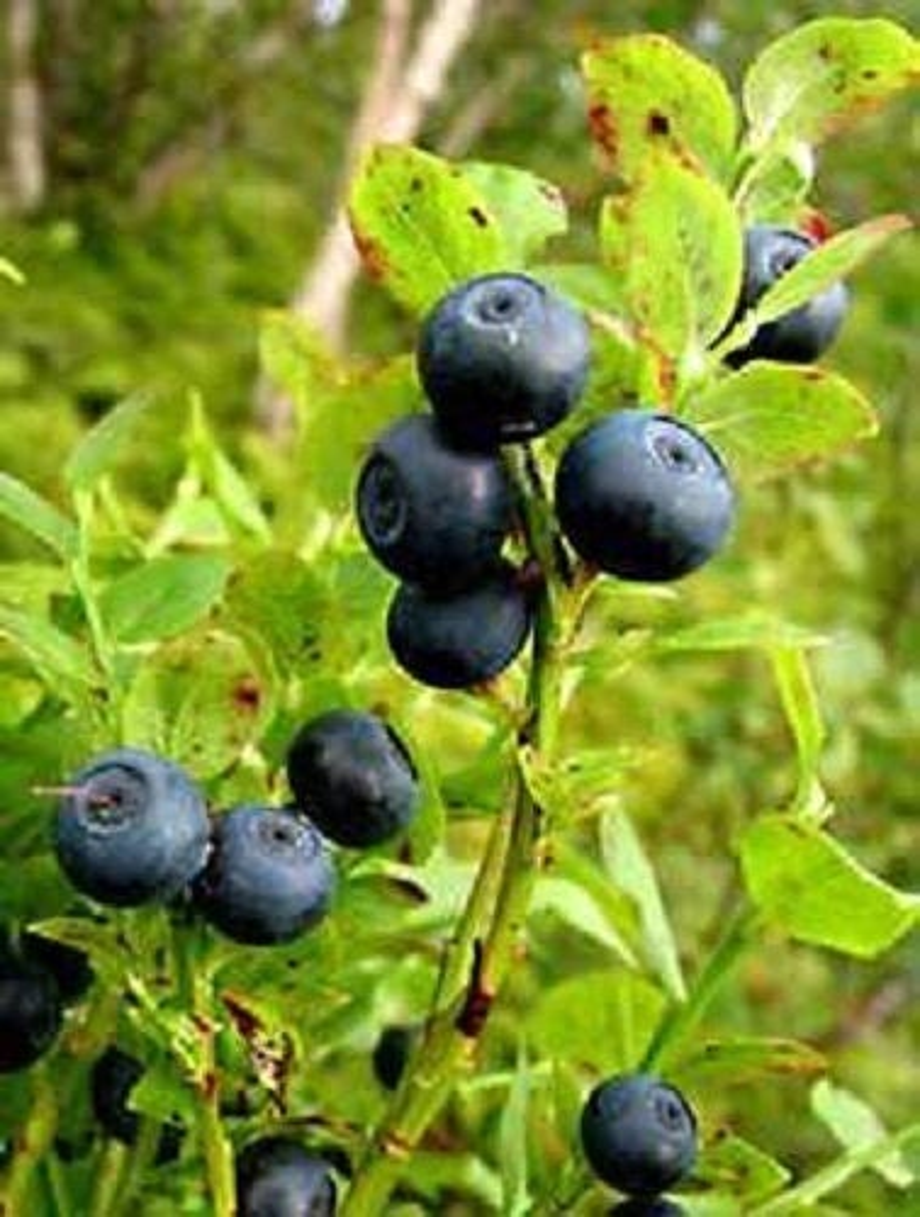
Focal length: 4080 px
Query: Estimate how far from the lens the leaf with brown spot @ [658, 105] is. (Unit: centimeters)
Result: 21.3 centimeters.
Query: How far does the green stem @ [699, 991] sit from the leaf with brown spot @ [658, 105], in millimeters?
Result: 49 millimeters.
